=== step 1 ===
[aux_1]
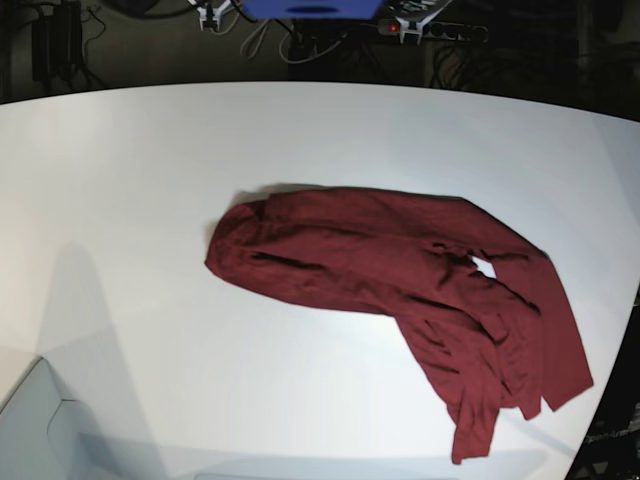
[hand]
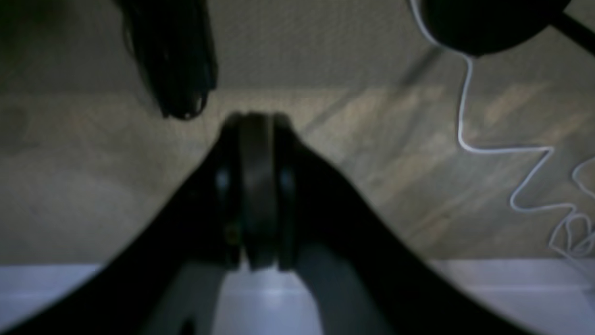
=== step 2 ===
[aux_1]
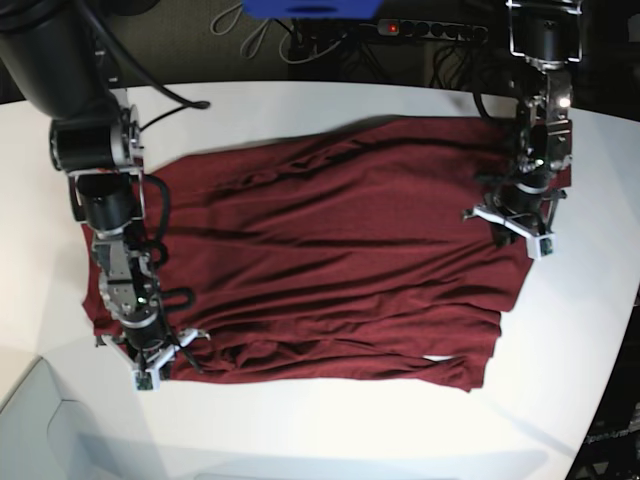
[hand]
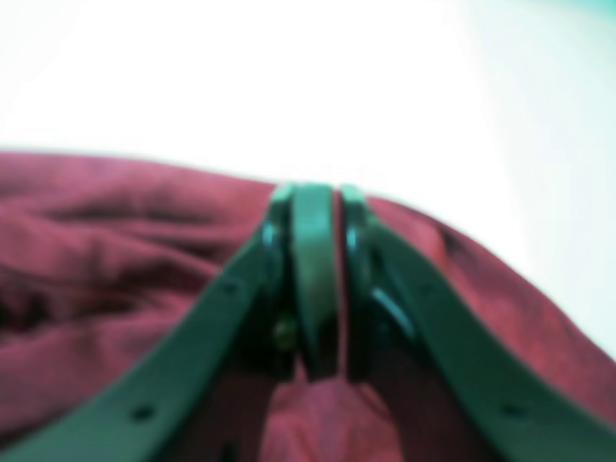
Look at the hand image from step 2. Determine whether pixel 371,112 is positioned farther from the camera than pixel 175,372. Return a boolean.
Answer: True
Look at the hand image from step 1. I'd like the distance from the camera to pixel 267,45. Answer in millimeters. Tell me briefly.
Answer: Depth: 586 mm.
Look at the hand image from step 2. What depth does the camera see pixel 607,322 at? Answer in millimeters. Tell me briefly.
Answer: About 195 mm from the camera.
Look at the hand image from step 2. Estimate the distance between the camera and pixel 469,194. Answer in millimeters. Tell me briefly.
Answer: The camera is 220 mm from pixel 469,194.
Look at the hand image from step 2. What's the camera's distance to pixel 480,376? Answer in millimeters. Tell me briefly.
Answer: 60 mm or so.
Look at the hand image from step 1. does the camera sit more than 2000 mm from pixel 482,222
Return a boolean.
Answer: False
